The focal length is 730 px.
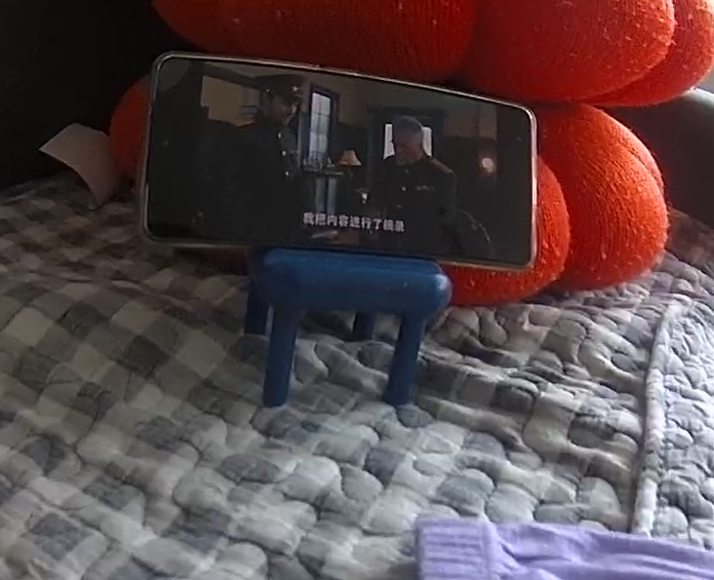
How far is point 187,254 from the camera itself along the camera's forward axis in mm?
396

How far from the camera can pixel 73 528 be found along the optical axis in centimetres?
21.1

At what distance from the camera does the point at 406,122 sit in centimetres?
29.7

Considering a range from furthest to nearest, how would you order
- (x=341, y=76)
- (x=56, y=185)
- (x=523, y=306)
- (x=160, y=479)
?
(x=56, y=185) → (x=523, y=306) → (x=341, y=76) → (x=160, y=479)

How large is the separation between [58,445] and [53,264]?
0.151m

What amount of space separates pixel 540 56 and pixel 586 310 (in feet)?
0.467

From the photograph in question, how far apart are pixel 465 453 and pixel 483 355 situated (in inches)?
3.49

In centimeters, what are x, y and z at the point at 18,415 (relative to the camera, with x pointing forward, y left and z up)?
(26.0, 13.2, -4.3)

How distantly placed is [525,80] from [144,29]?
0.291 m

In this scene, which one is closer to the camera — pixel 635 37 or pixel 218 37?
pixel 635 37

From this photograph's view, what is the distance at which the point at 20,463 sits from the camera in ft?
0.774

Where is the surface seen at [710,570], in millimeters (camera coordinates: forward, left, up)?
(199, -113, -84)

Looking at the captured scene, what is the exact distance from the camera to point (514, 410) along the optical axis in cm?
29.2

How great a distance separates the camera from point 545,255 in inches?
14.03

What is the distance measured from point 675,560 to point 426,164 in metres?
0.180

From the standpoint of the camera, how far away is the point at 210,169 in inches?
10.56

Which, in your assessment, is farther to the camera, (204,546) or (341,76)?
(341,76)

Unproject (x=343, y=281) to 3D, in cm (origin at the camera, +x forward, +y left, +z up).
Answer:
(26.9, 0.5, 0.3)

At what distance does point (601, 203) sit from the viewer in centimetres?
38.7

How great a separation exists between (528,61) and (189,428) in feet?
0.803

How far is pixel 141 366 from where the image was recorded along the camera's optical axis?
0.936 ft

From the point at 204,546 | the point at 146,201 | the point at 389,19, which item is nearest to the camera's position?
the point at 204,546

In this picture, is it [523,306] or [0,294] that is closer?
[0,294]
